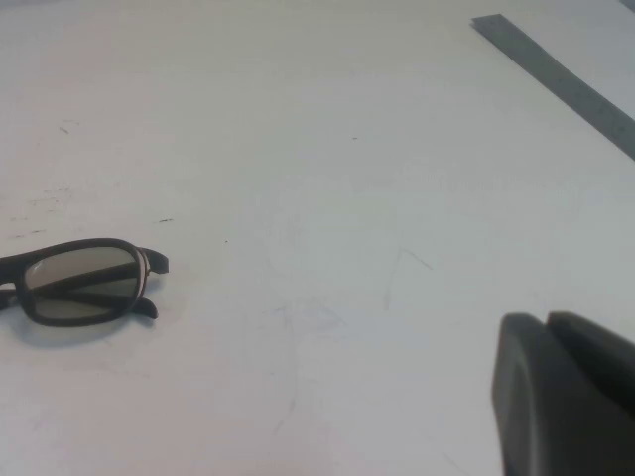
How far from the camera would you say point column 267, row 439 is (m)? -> 0.262 m.
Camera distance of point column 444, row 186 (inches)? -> 15.4 in.
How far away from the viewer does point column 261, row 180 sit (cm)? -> 40.3 cm.
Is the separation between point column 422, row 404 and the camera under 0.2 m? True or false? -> False.
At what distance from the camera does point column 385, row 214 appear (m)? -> 0.373 m.
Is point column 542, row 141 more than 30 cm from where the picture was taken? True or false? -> True.
